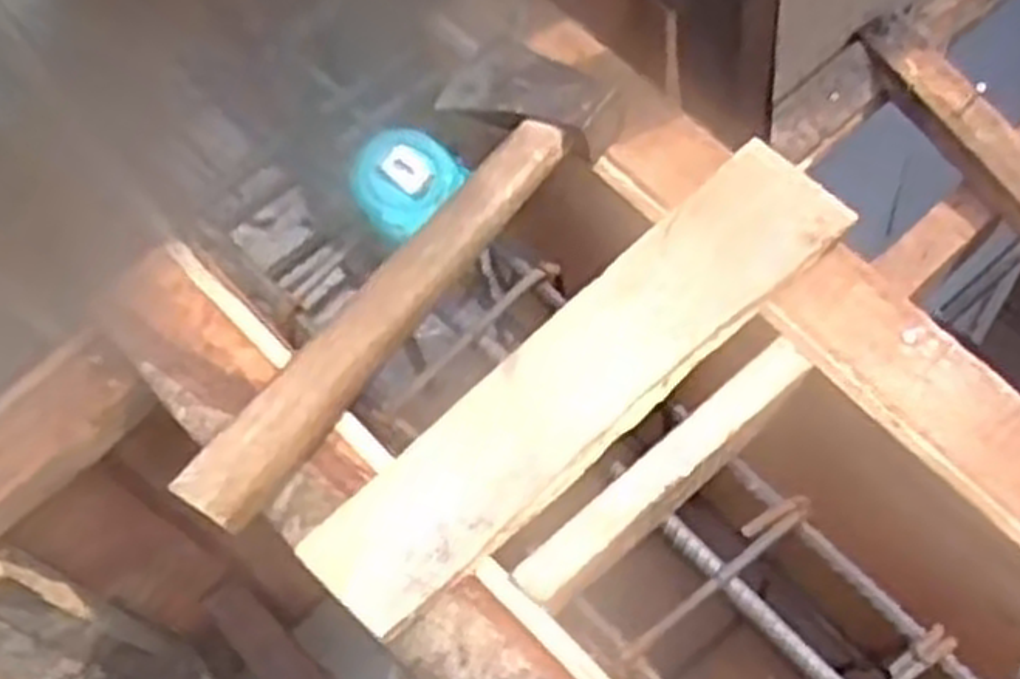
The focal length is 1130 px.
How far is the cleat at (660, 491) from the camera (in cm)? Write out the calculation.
Edge pixels: (530, 597), (804, 357)
True size ≈ 19.6 cm
Size in pixels = sqrt((804 - 530)^2 + (597 - 357)^2) = 364 px
Depth = focal length * true size / size in pixels = 1130 * 19.6 / 364 = 60.8 cm
